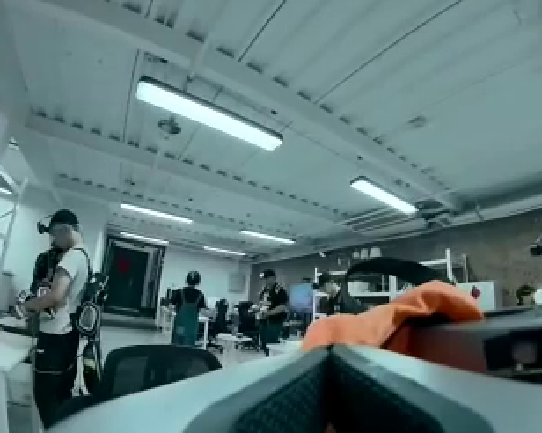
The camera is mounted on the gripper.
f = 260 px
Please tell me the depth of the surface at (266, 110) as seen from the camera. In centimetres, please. about 243.2 centimetres
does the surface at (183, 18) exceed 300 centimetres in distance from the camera no
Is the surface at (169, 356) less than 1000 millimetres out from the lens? yes
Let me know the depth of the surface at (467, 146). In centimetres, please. about 236.4 centimetres
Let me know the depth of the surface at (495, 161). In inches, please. about 96.9 inches
